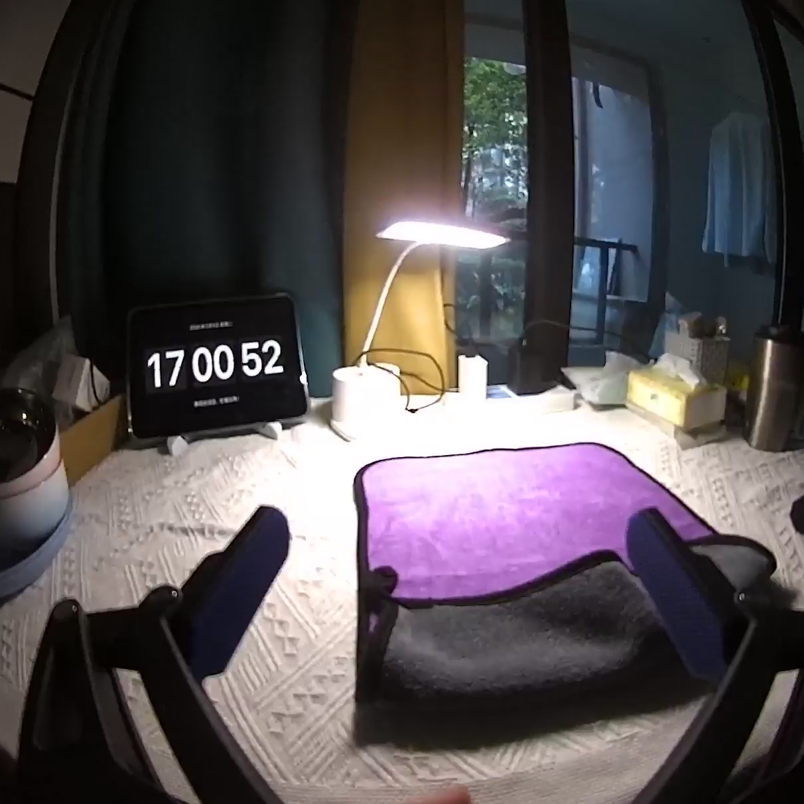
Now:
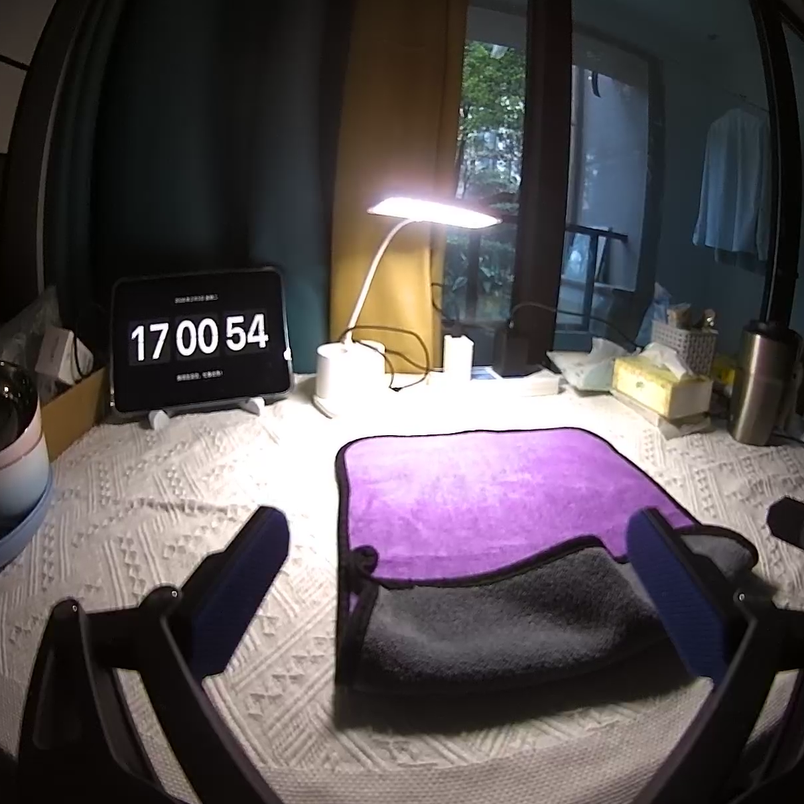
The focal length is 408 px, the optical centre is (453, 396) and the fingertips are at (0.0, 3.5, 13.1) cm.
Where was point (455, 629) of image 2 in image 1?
[474, 646]
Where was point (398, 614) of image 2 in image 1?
[418, 633]
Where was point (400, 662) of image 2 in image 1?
[420, 680]
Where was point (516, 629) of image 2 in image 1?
[535, 645]
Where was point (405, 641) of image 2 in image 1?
[425, 659]
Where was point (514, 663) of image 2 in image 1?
[533, 678]
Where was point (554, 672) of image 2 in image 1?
[573, 687]
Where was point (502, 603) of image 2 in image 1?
[521, 620]
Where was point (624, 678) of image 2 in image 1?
[645, 691]
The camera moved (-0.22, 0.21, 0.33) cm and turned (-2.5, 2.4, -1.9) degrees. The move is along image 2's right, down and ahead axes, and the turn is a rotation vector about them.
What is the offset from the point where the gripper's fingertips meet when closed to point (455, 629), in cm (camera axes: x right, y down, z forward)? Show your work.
In image 1: (474, 646)
Lens distortion: too large to triangulate
Depth ≈ 19.8 cm
Right of the camera ≈ 0.1 cm
Down from the camera ≈ 12.8 cm
Offset = (right, down, depth) − fingertips = (0.1, 12.8, 19.8) − (0.0, 3.5, 13.1) = (0.1, 9.3, 6.7) cm
Between the fingers? no
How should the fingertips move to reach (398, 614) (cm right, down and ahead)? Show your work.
In image 1: (418, 633)
Lens distortion: too large to triangulate
Depth ≈ 20.1 cm
Right of the camera ≈ -3.0 cm
Down from the camera ≈ 12.0 cm
Offset = (right, down, depth) − fingertips = (-3.0, 12.0, 20.1) − (0.0, 3.5, 13.1) = (-3.0, 8.5, 7.0) cm
Between the fingers? no
